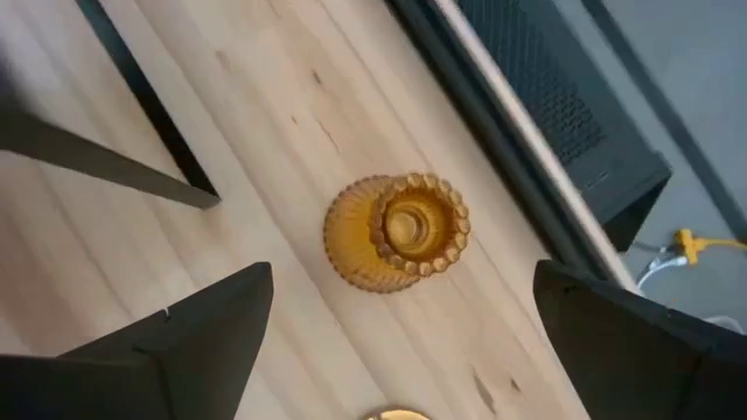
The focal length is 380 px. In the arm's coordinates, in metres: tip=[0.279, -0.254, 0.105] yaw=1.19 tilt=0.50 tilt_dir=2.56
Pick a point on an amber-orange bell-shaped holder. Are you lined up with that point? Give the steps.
Amber-orange bell-shaped holder: pixel (395, 222)
Going straight down, the gripper lands at: (389, 273)
Offset right in the image ~ 0.004 m
Offset up in the image ~ 0.020 m
Image right, in the arm's axes = (cos(yaw), sin(yaw)) = (cos(1.19), sin(1.19)) = (0.372, 0.928)
Image up, in the arm's axes = (-sin(yaw), cos(yaw)) = (-0.928, 0.372)
Move = offset right * image right + offset up * image up = 0.004 * (0.372, 0.928) + 0.020 * (-0.928, 0.372) = (-0.017, 0.011) m
Target = tip + move = (0.279, -0.254) + (-0.017, 0.011) = (0.262, -0.243) m
Distance to move = sqrt((-0.017)**2 + 0.011**2) = 0.02025 m
Lined up (within 0.02 m)? 0.02025 >= 0.02, so no
